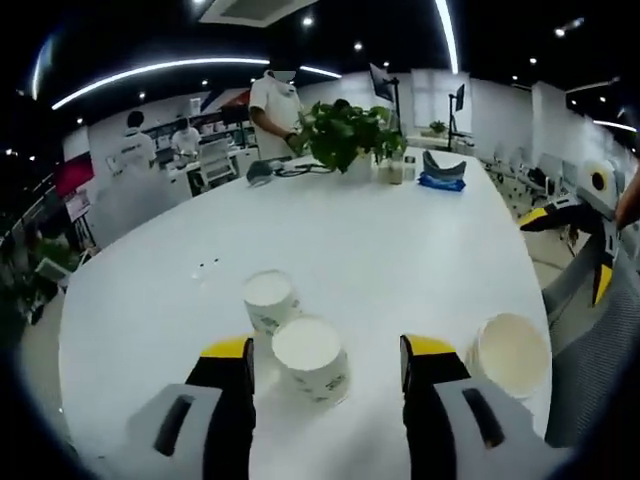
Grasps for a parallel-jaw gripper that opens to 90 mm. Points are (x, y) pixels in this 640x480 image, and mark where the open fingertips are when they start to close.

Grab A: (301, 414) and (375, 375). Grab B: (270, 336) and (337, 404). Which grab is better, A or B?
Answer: B

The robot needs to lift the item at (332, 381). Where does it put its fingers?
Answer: [[270, 370], [353, 349]]

